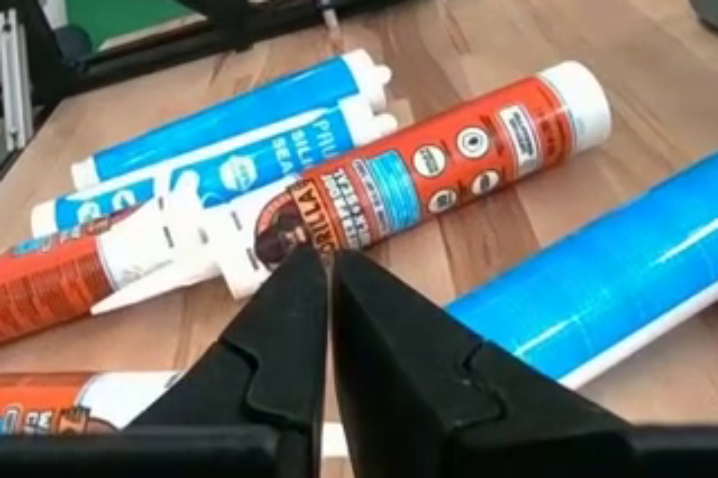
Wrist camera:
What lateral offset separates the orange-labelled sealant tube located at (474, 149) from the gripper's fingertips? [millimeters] 94 mm to the right
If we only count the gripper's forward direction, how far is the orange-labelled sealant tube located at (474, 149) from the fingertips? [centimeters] 24.8 cm
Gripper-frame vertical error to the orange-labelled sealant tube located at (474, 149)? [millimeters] 71 mm down
